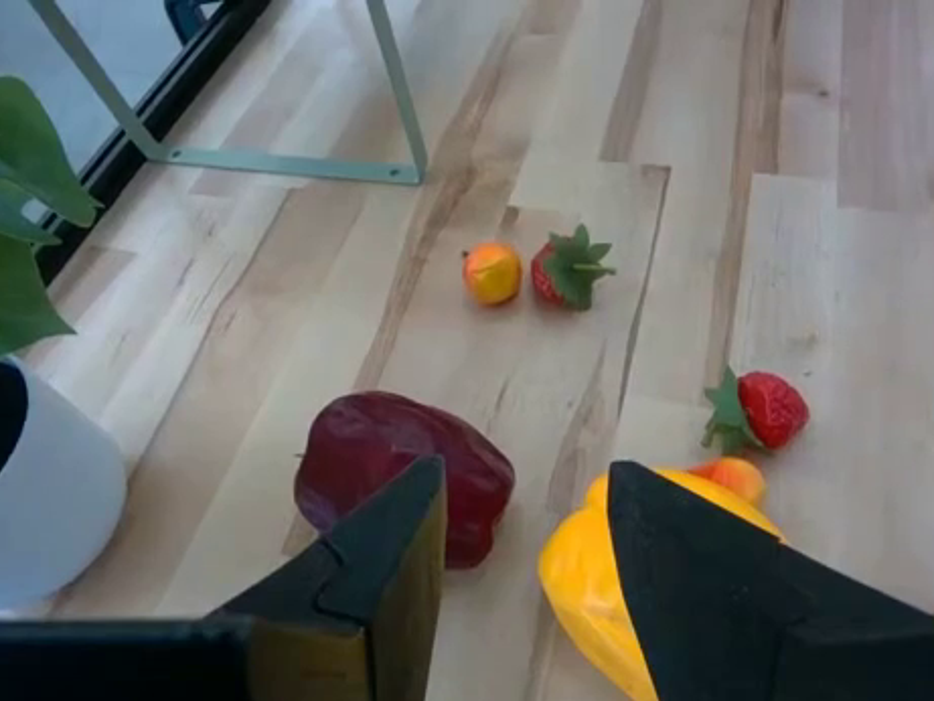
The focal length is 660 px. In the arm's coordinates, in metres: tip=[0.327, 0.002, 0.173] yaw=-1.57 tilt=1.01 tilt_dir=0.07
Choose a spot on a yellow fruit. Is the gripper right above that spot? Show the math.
Yellow fruit: at (586, 580)
Going straight down, the gripper lands at: (549, 694)
Error right in the image ≈ 0.014 m
Error up in the image ≈ 0.020 m
Image right, in the arm's axes = (cos(yaw), sin(yaw)) = (cos(-1.57), sin(-1.57)) = (0.001, -1.000)
Image up, in the arm's axes = (-sin(yaw), cos(yaw)) = (1.000, 0.001)
Move = error right × image right + error up × image up = 0.014 × (0.001, -1.000) + 0.020 × (1.000, 0.001) = (0.020, -0.014) m
Goal = tip + move = (0.327, 0.002) + (0.020, -0.014) = (0.347, -0.012) m
Length of the move = √(0.020² + (-0.014)²) = 0.024 m
Lined up (within 0.02 m)? 0.024 ≥ 0.02, so no
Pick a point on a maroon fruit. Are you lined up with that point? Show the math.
Maroon fruit: at (367, 446)
Going straight down, the gripper lands at: (549, 694)
Error right in the image ≈ -0.060 m
Error up in the image ≈ 0.073 m
Image right, in the arm's axes = (cos(yaw), sin(yaw)) = (cos(-1.57), sin(-1.57)) = (0.001, -1.000)
Image up, in the arm's axes = (-sin(yaw), cos(yaw)) = (1.000, 0.001)
Move = error right × image right + error up × image up = -0.060 × (0.001, -1.000) + 0.073 × (1.000, 0.001) = (0.073, 0.060) m
Goal = tip + move = (0.327, 0.002) + (0.073, 0.060) = (0.400, 0.062) m
Length of the move = √(0.073² + 0.060²) = 0.094 m
Lined up (within 0.02 m)? 0.094 ≥ 0.02, so no
